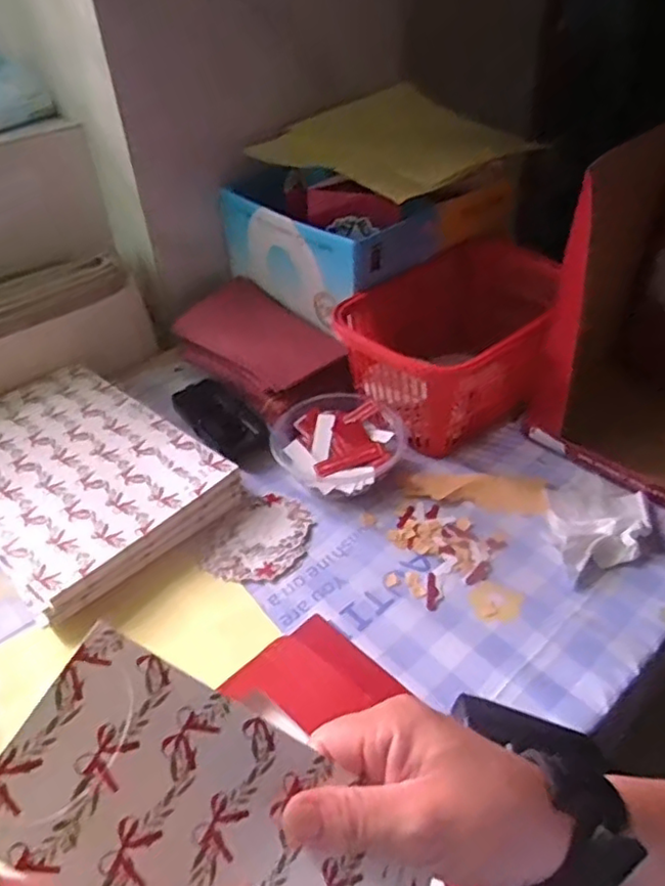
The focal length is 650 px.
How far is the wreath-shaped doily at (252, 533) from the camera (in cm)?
52.5
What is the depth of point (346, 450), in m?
0.55
